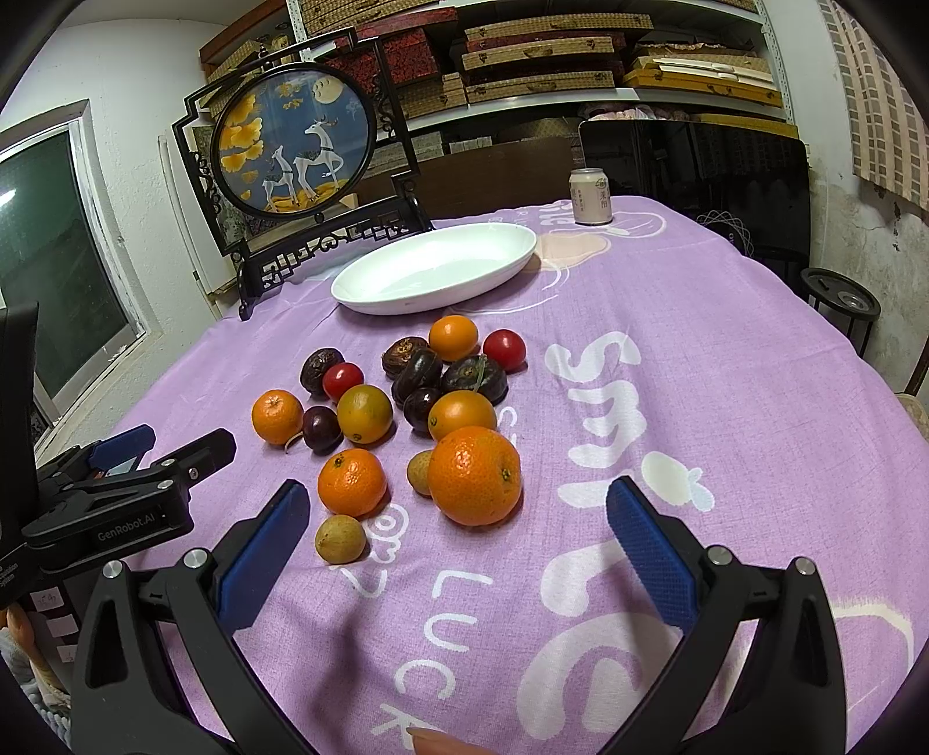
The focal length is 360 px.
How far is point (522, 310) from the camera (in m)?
0.323
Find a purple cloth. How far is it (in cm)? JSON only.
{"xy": [679, 368], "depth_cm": 20.2}
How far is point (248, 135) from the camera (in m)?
0.434
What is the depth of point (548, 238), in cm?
47.6
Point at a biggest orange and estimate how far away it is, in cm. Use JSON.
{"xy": [475, 475], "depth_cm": 14.1}
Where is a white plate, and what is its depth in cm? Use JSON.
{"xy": [446, 266], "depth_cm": 45.8}
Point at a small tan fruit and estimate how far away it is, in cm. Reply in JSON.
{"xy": [340, 538], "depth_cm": 14.6}
